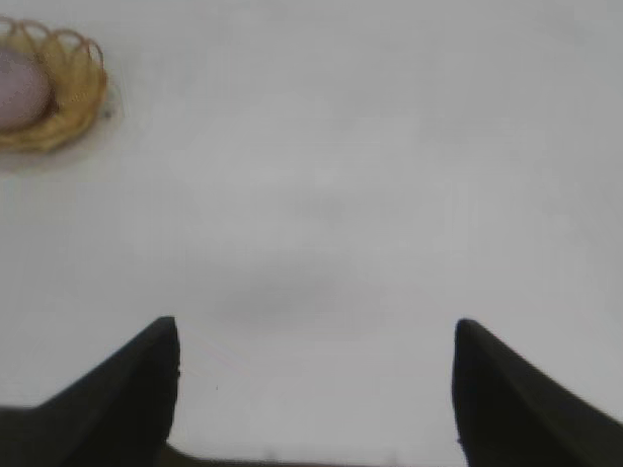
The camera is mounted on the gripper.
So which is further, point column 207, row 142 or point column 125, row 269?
Of point column 207, row 142 and point column 125, row 269, the one sitting further away is point column 207, row 142.
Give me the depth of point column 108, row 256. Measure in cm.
In this image, the depth of point column 108, row 256 is roughly 37.4 cm.
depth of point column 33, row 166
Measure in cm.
Point column 33, row 166 is at a depth of 41.4 cm.
